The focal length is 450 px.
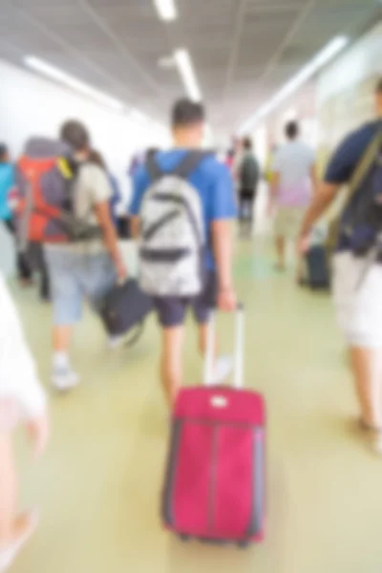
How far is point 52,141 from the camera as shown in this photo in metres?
2.14

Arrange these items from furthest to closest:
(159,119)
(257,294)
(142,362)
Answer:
1. (159,119)
2. (257,294)
3. (142,362)

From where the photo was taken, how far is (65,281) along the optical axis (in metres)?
2.31

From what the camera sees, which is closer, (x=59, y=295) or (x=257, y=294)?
(x=59, y=295)

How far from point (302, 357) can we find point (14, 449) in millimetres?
1706

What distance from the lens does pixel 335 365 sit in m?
2.68

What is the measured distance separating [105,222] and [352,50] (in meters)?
4.79

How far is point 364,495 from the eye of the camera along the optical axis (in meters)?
1.64

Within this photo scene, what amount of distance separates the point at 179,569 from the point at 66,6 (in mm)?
4253

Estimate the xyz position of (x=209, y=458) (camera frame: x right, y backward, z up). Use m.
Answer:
(0.05, -1.30, -0.50)

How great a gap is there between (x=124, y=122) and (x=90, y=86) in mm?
4550

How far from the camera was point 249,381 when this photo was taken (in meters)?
2.49

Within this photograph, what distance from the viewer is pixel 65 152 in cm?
217

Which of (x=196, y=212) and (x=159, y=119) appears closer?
(x=196, y=212)

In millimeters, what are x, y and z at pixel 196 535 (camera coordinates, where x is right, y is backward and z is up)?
(16, -1330, -738)

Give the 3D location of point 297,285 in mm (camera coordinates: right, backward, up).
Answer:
(1036, -4363, 14)

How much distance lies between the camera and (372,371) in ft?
5.98

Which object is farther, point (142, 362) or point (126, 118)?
point (126, 118)

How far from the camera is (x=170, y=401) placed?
1988 mm

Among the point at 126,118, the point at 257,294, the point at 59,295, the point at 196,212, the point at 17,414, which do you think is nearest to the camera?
the point at 17,414

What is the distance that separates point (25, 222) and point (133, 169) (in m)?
5.10

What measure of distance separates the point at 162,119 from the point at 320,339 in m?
14.3

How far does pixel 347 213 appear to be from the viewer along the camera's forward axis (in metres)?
1.75
